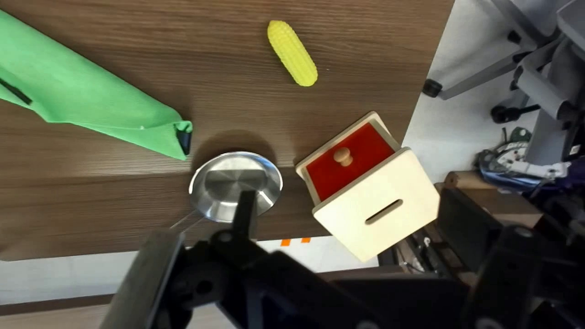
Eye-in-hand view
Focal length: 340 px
(1) will need to grip the corn at x=289, y=48, how wide is it
Solution: 0.032 m.
(2) How long would the corn at x=289, y=48 be if I held it up to a ruler?
Solution: 0.089 m.
(3) Distance between the round wooden knob at x=342, y=156 and the corn at x=289, y=48 please
Solution: 0.175 m.
